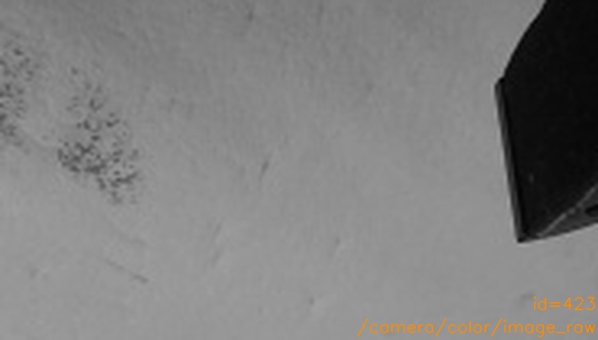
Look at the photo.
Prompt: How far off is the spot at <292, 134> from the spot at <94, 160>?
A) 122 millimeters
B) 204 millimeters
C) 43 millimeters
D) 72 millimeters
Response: C) 43 millimeters

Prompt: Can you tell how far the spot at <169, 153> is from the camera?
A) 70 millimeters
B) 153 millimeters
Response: B) 153 millimeters

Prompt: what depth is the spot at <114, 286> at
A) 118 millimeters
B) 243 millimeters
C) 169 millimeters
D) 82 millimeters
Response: C) 169 millimeters

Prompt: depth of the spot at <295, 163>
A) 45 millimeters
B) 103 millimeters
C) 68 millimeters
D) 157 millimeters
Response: D) 157 millimeters

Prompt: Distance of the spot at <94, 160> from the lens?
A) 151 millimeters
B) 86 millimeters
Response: A) 151 millimeters

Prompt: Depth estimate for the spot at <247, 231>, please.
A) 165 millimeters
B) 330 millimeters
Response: A) 165 millimeters

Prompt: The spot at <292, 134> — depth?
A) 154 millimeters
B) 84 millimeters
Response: A) 154 millimeters

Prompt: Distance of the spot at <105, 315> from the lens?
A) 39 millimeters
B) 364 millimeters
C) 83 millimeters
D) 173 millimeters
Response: D) 173 millimeters

